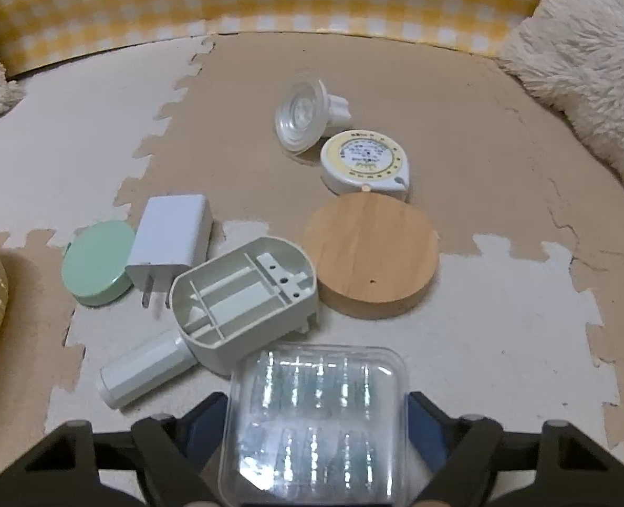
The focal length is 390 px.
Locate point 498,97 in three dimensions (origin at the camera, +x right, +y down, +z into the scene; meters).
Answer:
(0.170, -0.150, 0.316)

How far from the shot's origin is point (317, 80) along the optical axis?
22.9 centimetres

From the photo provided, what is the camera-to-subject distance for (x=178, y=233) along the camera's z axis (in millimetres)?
185

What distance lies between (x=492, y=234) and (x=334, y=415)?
0.148m

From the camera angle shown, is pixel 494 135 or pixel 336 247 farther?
pixel 494 135

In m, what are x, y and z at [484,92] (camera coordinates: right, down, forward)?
(0.157, -0.154, 0.318)

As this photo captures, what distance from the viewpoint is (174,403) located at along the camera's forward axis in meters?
0.158

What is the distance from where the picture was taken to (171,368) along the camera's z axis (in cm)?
15.4

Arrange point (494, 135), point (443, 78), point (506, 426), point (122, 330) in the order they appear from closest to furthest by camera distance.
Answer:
point (506, 426)
point (122, 330)
point (494, 135)
point (443, 78)

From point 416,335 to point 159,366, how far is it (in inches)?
4.63

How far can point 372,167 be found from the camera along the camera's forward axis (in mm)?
223

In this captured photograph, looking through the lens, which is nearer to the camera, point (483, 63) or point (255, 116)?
point (255, 116)

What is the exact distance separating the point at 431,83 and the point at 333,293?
24.6cm

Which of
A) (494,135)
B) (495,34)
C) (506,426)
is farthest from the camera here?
(495,34)

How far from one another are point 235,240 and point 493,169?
182 millimetres

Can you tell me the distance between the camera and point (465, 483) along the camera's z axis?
0.189ft

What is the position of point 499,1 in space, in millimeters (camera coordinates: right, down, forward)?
(197, -280, 324)

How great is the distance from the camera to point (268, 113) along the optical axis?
285 millimetres

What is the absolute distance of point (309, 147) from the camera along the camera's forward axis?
25.7cm

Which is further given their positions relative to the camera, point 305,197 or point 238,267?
point 305,197

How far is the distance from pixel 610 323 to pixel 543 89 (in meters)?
0.232

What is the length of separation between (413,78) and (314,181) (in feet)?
0.556

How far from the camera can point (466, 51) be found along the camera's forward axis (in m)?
0.373
